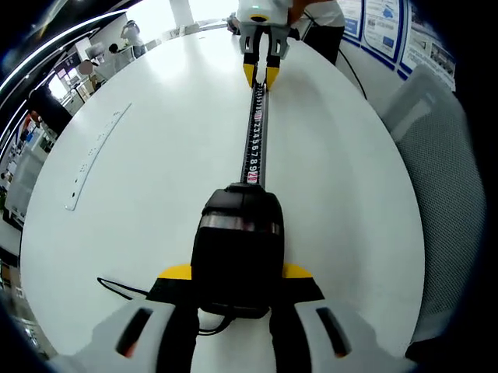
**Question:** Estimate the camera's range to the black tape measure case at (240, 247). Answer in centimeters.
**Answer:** Close to 7.0 centimetres.

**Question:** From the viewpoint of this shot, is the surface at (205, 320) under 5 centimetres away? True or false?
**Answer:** false

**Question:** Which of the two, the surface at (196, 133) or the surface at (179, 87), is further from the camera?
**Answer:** The more distant is the surface at (179, 87).

